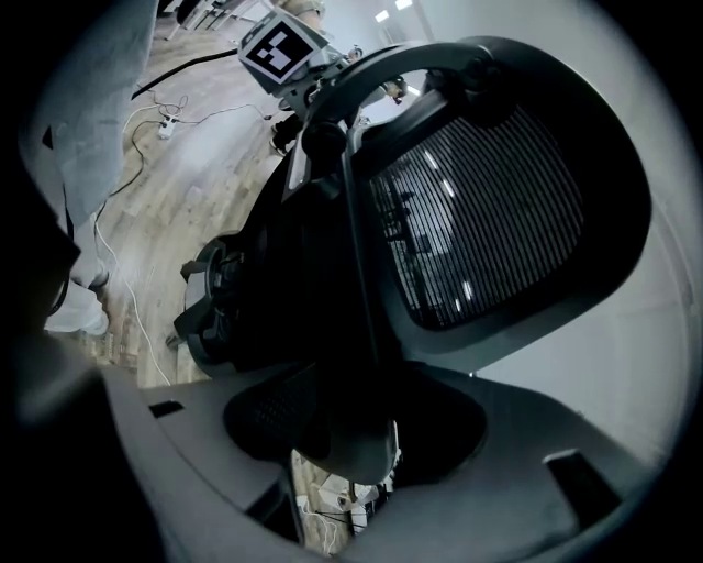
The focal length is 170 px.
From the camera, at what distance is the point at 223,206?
36.20 inches

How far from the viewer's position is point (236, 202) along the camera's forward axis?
40.05 inches

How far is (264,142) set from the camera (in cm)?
132.4

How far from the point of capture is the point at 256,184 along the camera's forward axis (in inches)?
47.49
